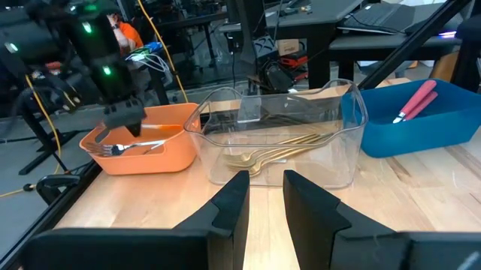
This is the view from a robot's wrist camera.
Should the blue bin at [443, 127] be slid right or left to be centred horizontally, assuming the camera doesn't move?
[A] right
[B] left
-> B
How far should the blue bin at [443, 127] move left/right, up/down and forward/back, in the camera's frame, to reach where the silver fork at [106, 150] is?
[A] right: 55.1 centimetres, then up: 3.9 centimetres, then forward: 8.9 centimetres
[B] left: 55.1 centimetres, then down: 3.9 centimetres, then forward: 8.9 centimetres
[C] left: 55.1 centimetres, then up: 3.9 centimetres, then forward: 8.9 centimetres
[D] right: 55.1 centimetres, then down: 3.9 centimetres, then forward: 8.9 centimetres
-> B
